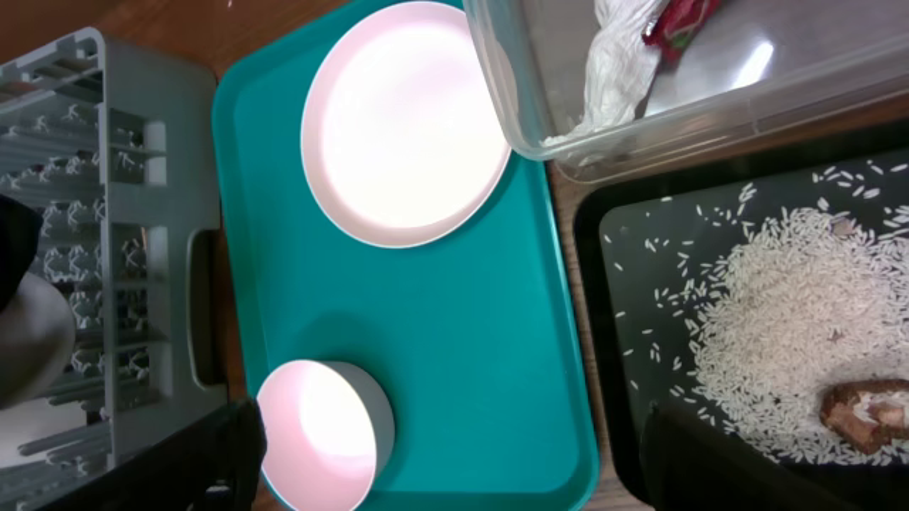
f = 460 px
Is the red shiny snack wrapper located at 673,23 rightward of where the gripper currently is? yes
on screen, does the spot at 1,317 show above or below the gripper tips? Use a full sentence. In the picture, the spot at 1,317 is above the gripper tips.
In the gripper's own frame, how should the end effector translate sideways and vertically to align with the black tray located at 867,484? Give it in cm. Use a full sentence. To center the black tray located at 867,484 on the tool axis, the gripper moves 22.3 centimeters right and 14.3 centimeters down.
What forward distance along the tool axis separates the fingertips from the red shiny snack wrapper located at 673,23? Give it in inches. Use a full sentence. To be level with the red shiny snack wrapper located at 673,23, the gripper must still advance 8.4 inches.
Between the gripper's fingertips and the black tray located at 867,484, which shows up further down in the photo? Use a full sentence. In the photo, the black tray located at 867,484 appears further down.
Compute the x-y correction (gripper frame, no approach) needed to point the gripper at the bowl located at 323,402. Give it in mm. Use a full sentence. The in-plane displacement from the gripper axis to the bowl located at 323,402 amounts to 109 millimeters left and 204 millimeters down.
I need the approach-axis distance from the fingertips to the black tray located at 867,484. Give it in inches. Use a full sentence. The black tray located at 867,484 lies ahead of the gripper tips, along the gripper axis, by 4.0 inches.
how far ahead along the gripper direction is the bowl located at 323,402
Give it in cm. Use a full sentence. The bowl located at 323,402 lies ahead of the gripper tips, along the gripper axis, by 22.8 centimeters.
